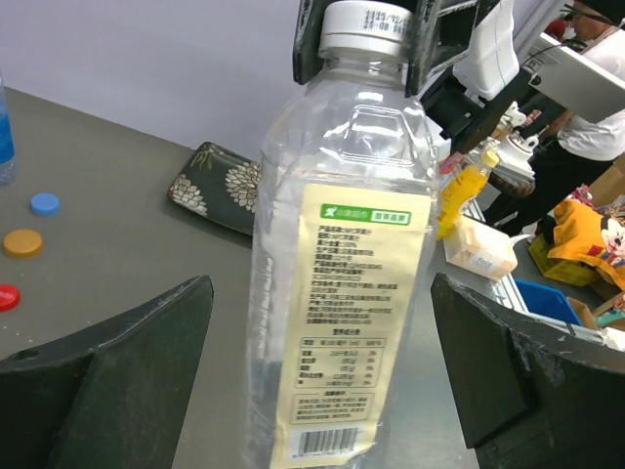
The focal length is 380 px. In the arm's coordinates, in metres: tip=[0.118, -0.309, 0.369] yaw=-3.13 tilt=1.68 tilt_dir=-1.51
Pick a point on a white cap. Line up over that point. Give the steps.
White cap: at (376, 26)
Spot straight below the gripper: (319, 284)
Gap right in the image: about -0.009 m (measured in the arm's xy plane; from this camera angle, the point appears right of the landing spot)
Gap up in the image: about 0.060 m
Image right, in the arm's axes = (cos(yaw), sin(yaw)) = (cos(-3.13), sin(-3.13)) = (-1.000, -0.012)
Image up, in the arm's axes = (-sin(yaw), cos(yaw)) = (0.012, -1.000)
Move = gap right * image right + gap up * image up = -0.009 * (-1.000, -0.012) + 0.060 * (0.012, -1.000) = (0.010, -0.060) m
Target = tip + move = (0.118, -0.309) + (0.010, -0.060) = (0.128, -0.369) m
Length of the move = sqrt(0.010^2 + (-0.060)^2) = 0.061 m
Lined up before moving (within 0.02 m)? 0.061 >= 0.02, so no
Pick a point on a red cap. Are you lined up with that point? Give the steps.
Red cap: at (10, 293)
Spot straight below the gripper: (319, 284)
Gap right in the image: about -0.242 m
Gap up in the image: about 0.165 m (measured in the arm's xy plane; from this camera angle, the point appears below the landing spot)
Image right, in the arm's axes = (cos(yaw), sin(yaw)) = (cos(-3.13), sin(-3.13)) = (-1.000, -0.012)
Image up, in the arm's axes = (-sin(yaw), cos(yaw)) = (0.012, -1.000)
Move = gap right * image right + gap up * image up = -0.242 * (-1.000, -0.012) + 0.165 * (0.012, -1.000) = (0.244, -0.162) m
Target = tip + move = (0.118, -0.309) + (0.244, -0.162) = (0.362, -0.471) m
Length of the move = sqrt(0.244^2 + (-0.162)^2) = 0.293 m
Lined up (within 0.02 m)? 0.293 >= 0.02, so no
